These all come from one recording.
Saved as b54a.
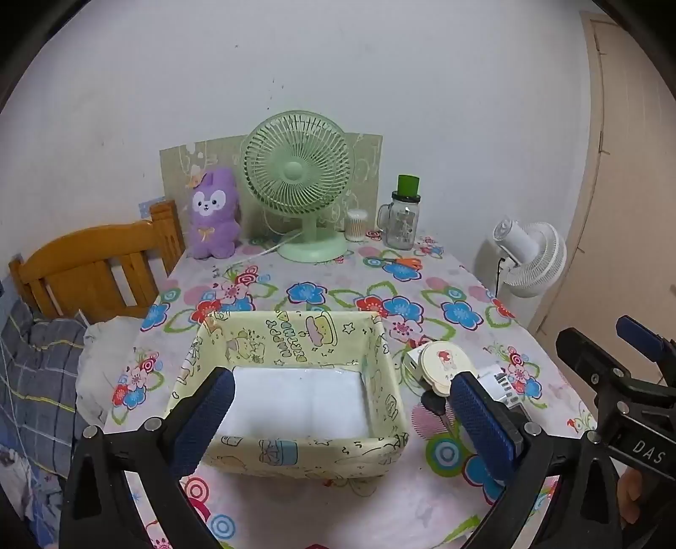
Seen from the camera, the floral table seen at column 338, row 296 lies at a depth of 0.468 metres.
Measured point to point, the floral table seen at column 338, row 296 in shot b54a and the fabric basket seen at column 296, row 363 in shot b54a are 0.187 metres apart.
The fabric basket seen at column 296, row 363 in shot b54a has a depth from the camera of 0.308 metres.
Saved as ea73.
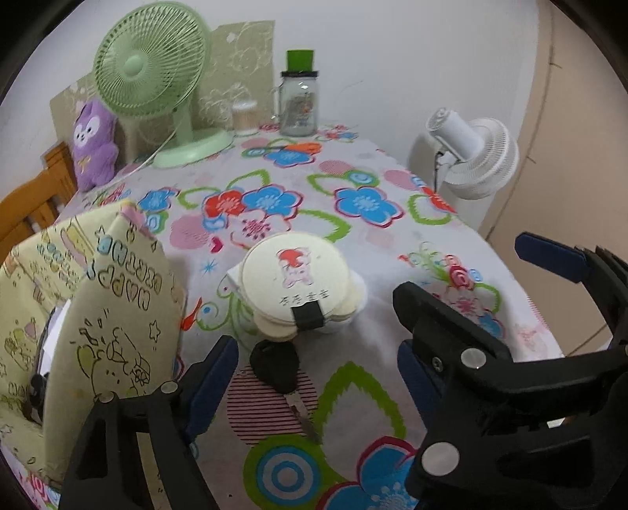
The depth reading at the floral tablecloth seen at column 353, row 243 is 0.222 metres.
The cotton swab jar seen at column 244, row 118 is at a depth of 0.411 metres.
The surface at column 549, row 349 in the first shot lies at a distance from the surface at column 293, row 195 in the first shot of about 1.481 metres.
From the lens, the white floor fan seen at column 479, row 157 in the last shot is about 0.487 metres away.
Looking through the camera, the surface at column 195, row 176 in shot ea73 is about 0.315 metres away.
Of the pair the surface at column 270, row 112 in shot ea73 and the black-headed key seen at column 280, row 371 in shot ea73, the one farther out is the surface at column 270, row 112 in shot ea73.
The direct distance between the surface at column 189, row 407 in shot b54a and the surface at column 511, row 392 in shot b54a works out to 0.355 metres.
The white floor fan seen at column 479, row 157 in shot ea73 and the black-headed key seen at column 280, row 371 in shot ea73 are 0.691 metres apart.
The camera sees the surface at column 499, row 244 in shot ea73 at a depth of 0.973 metres.
